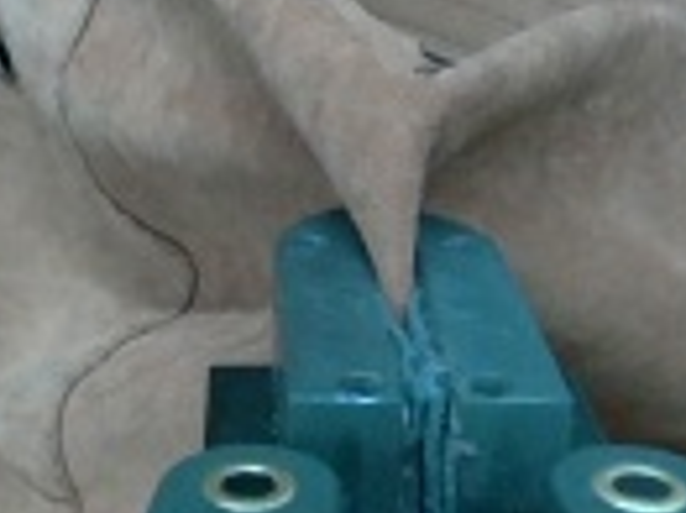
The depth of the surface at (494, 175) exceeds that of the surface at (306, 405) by five centimetres.
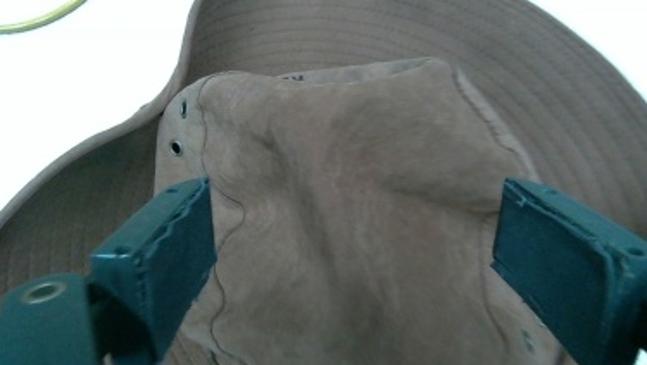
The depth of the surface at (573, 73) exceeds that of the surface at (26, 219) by four centimetres.
